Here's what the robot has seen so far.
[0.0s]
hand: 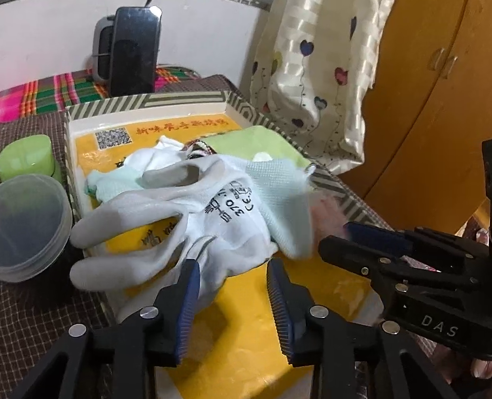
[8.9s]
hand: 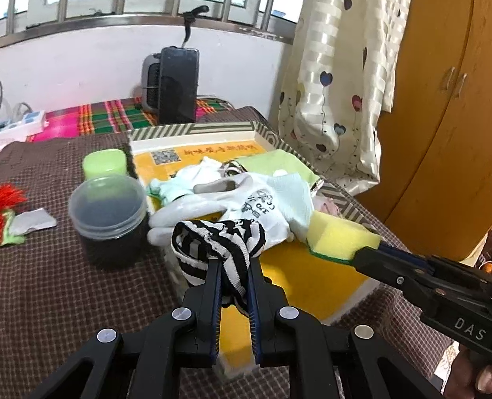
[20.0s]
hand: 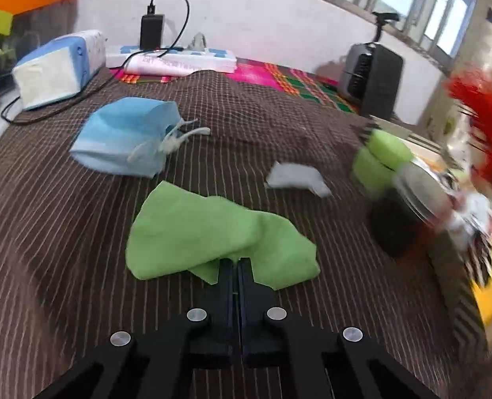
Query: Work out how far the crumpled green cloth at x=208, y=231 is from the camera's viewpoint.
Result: Around 12.3 cm
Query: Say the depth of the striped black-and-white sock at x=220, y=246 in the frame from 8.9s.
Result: Around 11.6 cm
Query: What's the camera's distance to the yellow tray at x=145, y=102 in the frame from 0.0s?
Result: Around 26.1 cm
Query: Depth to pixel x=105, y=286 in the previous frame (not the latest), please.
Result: Around 17.6 cm
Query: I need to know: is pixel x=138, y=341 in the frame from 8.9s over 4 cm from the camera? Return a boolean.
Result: True
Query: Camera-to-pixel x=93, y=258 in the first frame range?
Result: Around 10.0 cm
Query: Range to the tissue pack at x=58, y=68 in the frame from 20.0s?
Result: Around 17.7 cm
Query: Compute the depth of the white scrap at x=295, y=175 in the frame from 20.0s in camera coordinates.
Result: Around 19.7 cm
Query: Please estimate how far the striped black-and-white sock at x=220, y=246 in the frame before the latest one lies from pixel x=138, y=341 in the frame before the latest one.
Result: Around 6.1 cm
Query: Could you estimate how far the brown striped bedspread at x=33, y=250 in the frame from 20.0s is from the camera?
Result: Around 11.0 cm
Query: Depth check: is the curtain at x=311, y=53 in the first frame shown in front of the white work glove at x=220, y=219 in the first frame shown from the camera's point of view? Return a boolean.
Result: False
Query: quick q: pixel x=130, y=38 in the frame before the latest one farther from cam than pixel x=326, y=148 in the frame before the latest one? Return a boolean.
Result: False
